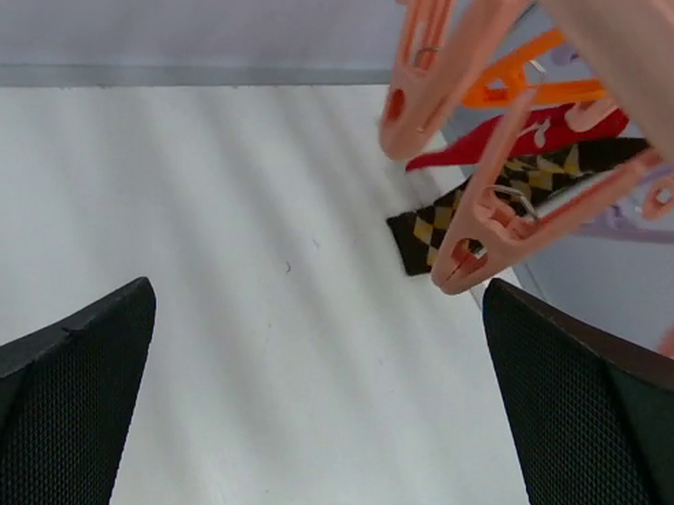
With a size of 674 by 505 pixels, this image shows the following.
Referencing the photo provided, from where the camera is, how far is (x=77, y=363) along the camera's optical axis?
0.10 meters

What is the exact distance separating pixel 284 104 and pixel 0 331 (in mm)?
345

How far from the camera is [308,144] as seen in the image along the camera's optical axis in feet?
1.84

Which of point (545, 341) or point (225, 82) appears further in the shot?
point (225, 82)

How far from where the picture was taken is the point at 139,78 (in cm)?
49.2

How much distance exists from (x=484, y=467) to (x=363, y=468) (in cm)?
13.1

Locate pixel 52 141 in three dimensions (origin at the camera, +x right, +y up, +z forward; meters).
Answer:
(-0.227, 0.089, 0.420)

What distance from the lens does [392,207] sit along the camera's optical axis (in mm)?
584

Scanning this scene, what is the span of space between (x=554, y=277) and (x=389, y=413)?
14.19 inches

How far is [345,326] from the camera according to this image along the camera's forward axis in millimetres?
488

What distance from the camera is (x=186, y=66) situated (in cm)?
52.5

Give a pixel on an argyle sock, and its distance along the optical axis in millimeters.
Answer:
[432, 229], 544 millimeters

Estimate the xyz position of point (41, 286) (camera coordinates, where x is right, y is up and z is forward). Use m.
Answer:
(-0.206, -0.024, 0.372)

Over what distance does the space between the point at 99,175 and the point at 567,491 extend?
416 mm

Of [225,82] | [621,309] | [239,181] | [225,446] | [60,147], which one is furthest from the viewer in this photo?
[621,309]

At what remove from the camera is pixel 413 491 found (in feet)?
1.48

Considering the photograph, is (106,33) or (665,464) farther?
(106,33)

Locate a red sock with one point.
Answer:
(466, 151)

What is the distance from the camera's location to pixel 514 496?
0.50m
